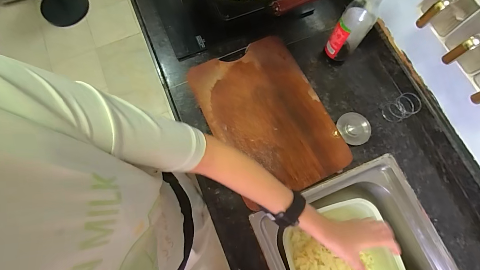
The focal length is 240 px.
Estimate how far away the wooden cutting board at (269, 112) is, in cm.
59.8
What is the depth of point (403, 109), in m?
0.57
